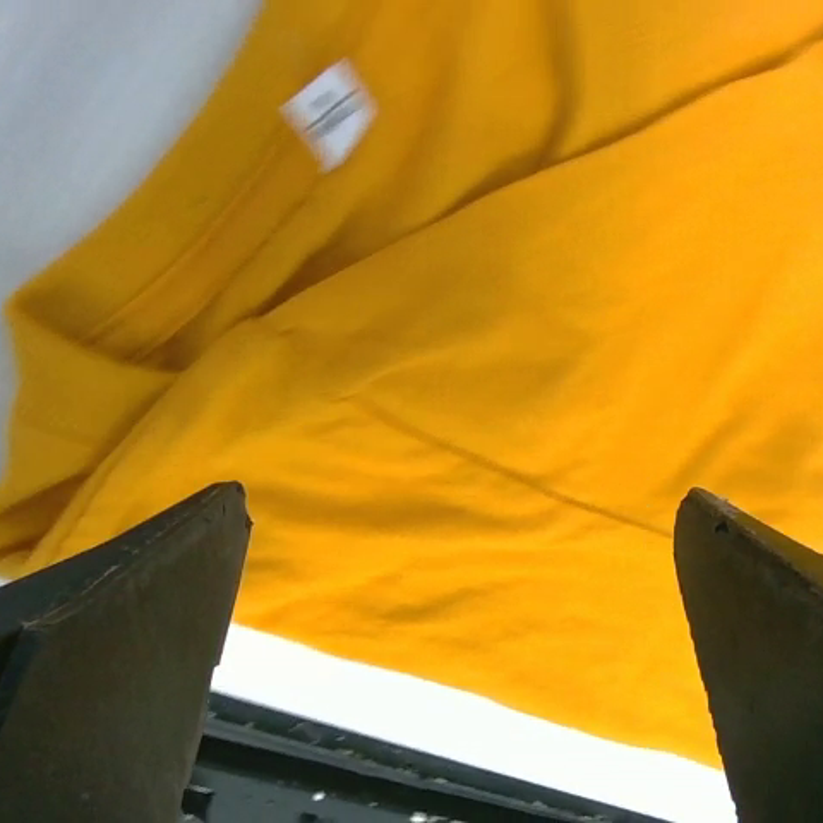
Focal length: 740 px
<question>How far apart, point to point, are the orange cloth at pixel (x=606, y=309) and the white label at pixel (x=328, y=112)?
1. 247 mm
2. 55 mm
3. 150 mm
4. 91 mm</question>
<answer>4.</answer>
